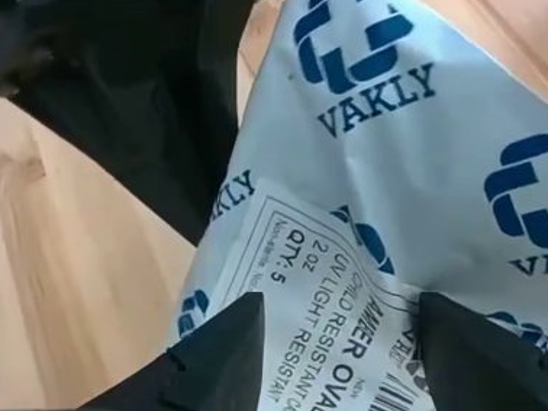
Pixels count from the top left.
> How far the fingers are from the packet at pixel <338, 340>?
Looks like 0.9 cm.
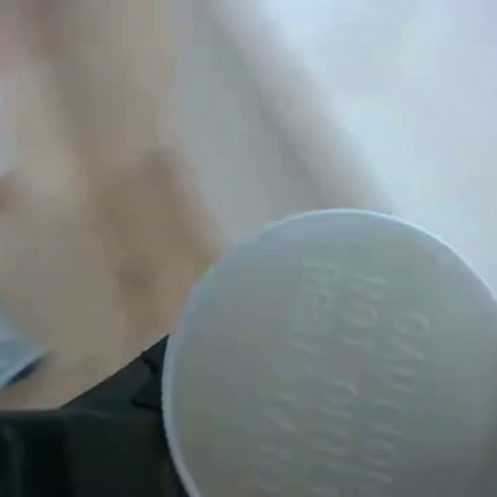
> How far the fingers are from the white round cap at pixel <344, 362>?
Looks like 5.1 cm.
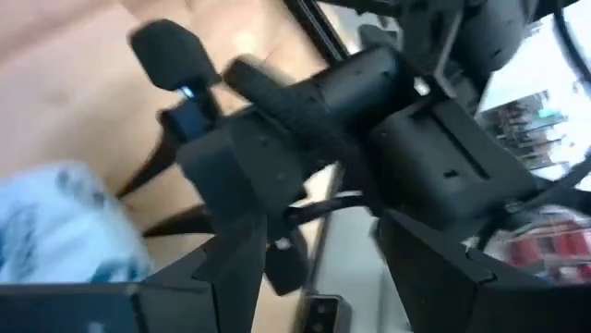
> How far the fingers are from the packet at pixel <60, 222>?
Looks like 14.6 cm.
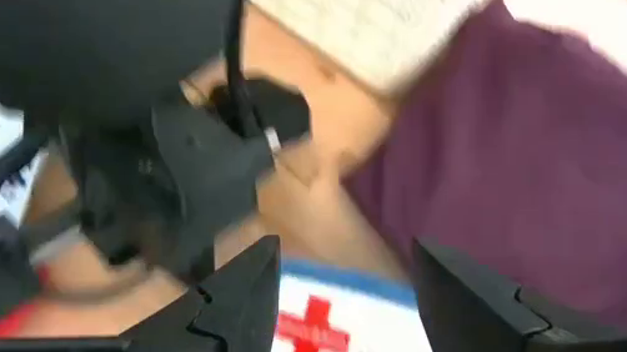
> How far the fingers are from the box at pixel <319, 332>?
Looks like 15.6 cm.
